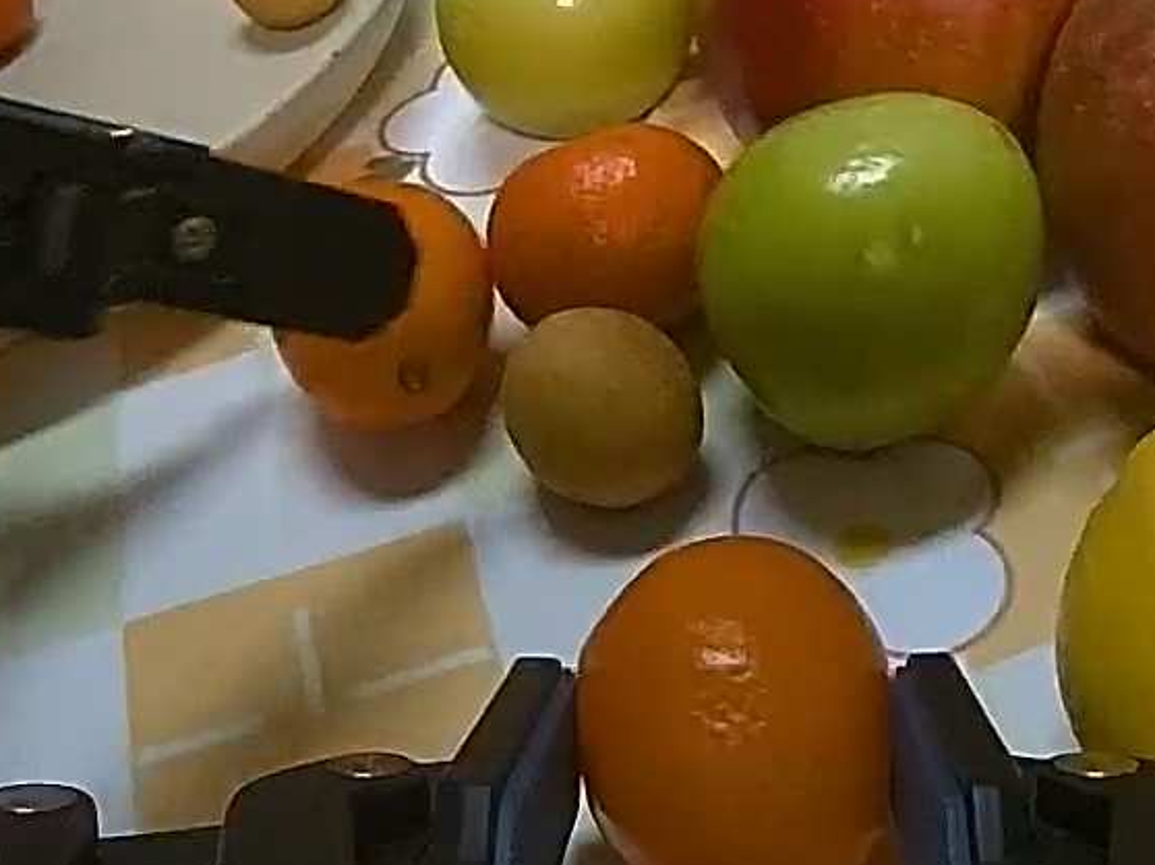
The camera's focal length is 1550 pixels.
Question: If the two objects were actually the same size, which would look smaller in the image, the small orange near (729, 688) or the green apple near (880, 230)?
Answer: The green apple

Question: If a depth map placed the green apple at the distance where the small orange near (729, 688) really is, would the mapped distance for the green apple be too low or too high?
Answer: Too low

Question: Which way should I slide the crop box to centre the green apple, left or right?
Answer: Right

